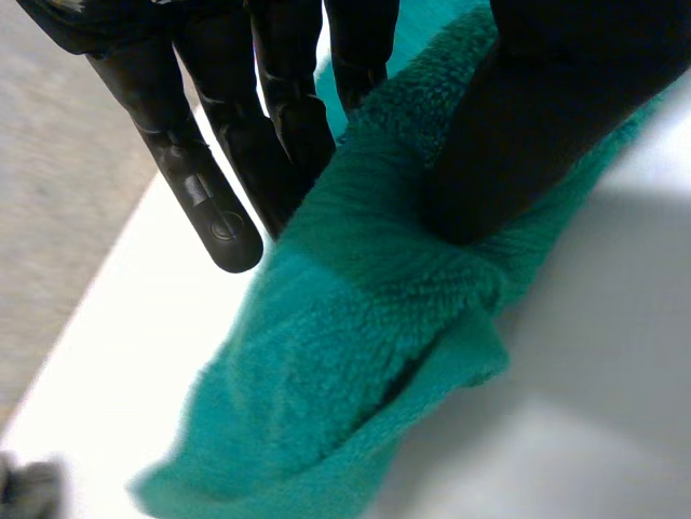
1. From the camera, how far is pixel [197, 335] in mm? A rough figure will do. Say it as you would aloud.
two hundred fifty-four millimetres
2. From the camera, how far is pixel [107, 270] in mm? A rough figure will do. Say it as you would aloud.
five hundred nineteen millimetres
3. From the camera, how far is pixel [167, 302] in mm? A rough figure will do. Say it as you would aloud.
three hundred fifteen millimetres
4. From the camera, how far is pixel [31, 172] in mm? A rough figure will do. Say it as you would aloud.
four hundred ninety-eight millimetres
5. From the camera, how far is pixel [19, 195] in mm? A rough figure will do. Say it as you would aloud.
four hundred ninety-seven millimetres
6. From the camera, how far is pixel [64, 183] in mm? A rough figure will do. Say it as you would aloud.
five hundred eighteen millimetres
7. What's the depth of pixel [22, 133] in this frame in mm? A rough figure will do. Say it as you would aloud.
four hundred eighty-five millimetres
